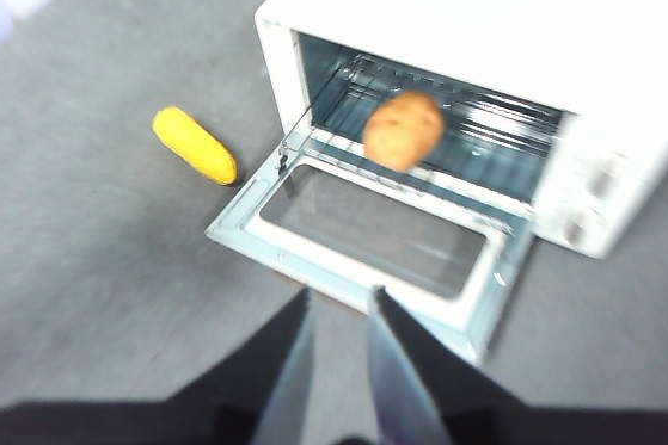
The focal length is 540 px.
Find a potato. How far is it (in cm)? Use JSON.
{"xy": [403, 130], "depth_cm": 48.2}
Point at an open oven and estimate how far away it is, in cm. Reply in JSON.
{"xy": [494, 18], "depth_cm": 45.4}
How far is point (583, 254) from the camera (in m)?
0.547
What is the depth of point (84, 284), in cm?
56.3
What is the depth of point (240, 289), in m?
0.552
